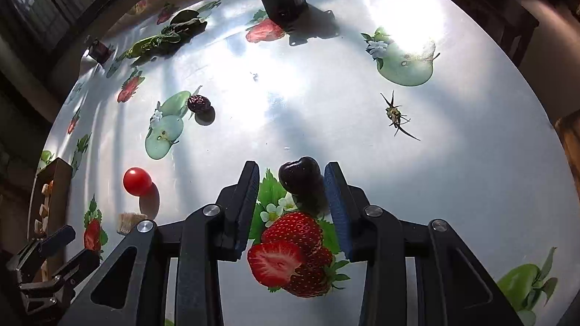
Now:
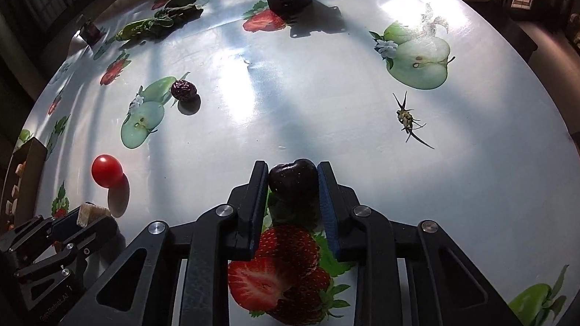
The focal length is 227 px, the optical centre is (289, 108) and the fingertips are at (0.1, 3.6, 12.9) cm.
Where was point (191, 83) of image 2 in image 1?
[205, 97]
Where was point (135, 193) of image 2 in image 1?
[164, 198]
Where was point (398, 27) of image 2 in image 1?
[387, 27]
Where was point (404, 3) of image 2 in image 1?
[392, 2]
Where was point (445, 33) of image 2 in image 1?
[431, 30]
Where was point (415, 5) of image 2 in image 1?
[402, 3]
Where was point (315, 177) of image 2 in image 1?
[316, 172]
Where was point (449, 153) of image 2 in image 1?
[434, 143]
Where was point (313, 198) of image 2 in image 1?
[315, 189]
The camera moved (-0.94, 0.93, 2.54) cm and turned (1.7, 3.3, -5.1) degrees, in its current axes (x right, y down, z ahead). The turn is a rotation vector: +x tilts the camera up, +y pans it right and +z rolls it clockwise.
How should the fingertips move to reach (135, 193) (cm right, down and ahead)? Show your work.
In image 1: (164, 198)
Lens distortion: too large to triangulate
Depth ≈ 14.3 cm
Right of the camera ≈ -12.5 cm
Down from the camera ≈ 6.9 cm
Offset = (right, down, depth) - fingertips = (-12.5, 6.9, 14.3) - (0.1, 3.6, 12.9) = (-12.6, 3.3, 1.4) cm
Would the fingertips close on that exact spot? no
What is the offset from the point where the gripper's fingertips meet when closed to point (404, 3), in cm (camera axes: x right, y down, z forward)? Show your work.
In image 1: (392, 2)
Lens distortion: too large to triangulate
Depth ≈ 20.2 cm
Right of the camera ≈ 12.3 cm
Down from the camera ≈ -11.3 cm
Offset = (right, down, depth) - fingertips = (12.3, -11.3, 20.2) - (0.1, 3.6, 12.9) = (12.2, -14.9, 7.3) cm
Would the fingertips close on that exact spot? no
